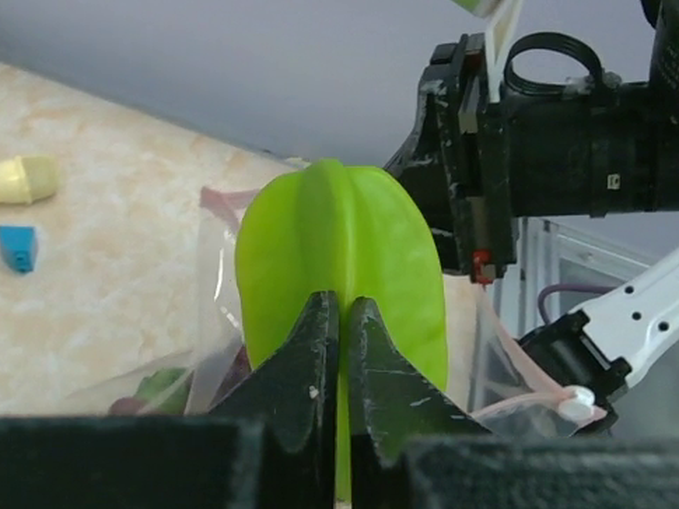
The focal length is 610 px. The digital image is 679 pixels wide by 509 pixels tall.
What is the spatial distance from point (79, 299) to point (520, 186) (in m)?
0.44

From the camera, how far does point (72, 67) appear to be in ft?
2.60

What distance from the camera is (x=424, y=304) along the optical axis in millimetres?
159

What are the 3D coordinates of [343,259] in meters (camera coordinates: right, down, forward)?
(0.001, 0.001, 0.145)

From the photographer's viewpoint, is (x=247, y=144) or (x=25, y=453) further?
(x=247, y=144)

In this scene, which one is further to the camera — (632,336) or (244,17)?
(244,17)

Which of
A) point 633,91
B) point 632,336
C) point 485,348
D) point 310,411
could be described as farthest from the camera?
point 485,348

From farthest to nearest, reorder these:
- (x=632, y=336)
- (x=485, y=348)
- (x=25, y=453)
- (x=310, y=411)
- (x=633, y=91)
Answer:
1. (x=485, y=348)
2. (x=632, y=336)
3. (x=633, y=91)
4. (x=310, y=411)
5. (x=25, y=453)

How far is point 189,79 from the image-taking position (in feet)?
2.50

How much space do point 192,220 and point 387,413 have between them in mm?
594

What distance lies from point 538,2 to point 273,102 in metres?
0.33

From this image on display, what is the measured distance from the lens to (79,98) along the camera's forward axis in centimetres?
72.8

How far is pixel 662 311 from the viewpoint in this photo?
17.52 inches

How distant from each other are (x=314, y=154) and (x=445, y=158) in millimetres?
551

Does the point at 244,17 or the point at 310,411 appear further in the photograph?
the point at 244,17

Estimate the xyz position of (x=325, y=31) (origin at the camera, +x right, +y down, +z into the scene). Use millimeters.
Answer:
(-16, -252, 675)

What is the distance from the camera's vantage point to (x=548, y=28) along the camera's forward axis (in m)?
0.61

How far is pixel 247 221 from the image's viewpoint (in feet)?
0.57

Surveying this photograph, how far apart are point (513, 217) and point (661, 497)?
0.801 ft

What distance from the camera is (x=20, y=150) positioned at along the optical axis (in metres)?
0.65

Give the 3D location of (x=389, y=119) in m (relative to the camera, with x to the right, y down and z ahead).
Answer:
(0.062, -0.166, 0.737)

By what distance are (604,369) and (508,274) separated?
0.898 ft

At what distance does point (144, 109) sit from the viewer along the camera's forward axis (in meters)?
0.79
